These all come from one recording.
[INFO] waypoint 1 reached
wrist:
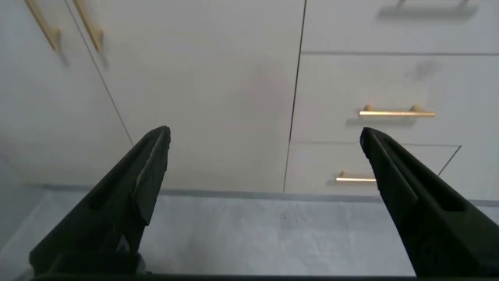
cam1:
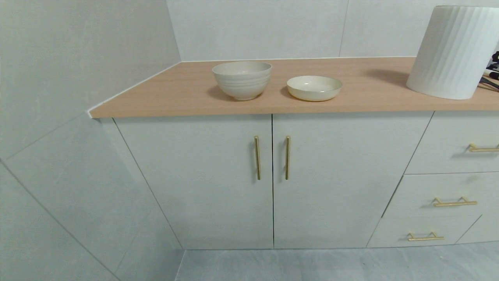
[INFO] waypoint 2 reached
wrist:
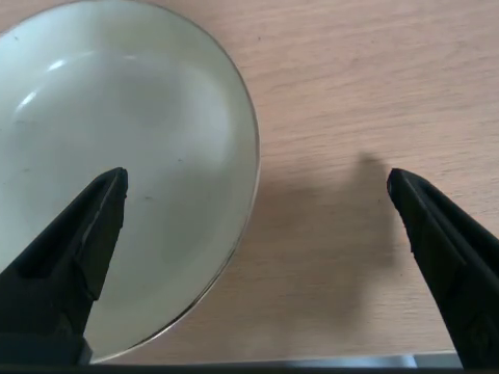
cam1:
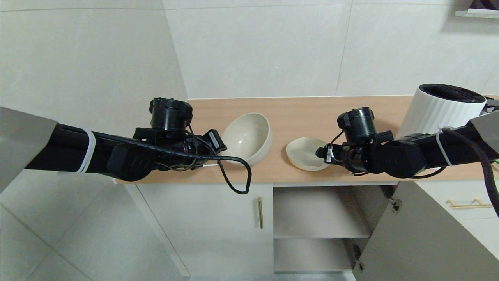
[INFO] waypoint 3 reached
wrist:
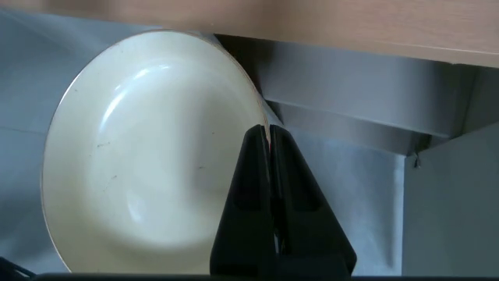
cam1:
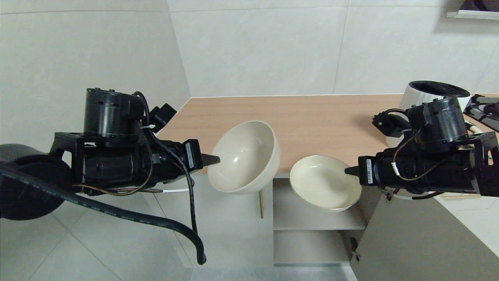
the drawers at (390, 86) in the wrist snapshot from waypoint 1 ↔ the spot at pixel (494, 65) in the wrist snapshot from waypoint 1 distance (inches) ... 6.5
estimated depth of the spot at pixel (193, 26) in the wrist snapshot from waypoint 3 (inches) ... 10.3
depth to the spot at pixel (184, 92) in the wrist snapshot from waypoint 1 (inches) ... 19.4
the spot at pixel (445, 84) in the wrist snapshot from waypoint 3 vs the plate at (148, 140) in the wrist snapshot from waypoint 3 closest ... plate at (148, 140) in the wrist snapshot from waypoint 3
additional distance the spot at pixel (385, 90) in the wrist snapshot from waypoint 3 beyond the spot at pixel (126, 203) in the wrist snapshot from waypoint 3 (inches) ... 14.2
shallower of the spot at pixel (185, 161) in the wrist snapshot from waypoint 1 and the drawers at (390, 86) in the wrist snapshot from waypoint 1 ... drawers at (390, 86) in the wrist snapshot from waypoint 1
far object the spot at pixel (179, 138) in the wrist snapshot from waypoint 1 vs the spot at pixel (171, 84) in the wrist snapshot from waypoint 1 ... spot at pixel (179, 138) in the wrist snapshot from waypoint 1
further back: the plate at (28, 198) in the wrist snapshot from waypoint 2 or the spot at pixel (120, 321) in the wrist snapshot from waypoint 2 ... plate at (28, 198) in the wrist snapshot from waypoint 2
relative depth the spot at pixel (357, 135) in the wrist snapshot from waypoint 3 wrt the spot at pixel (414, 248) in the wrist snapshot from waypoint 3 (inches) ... 7.0
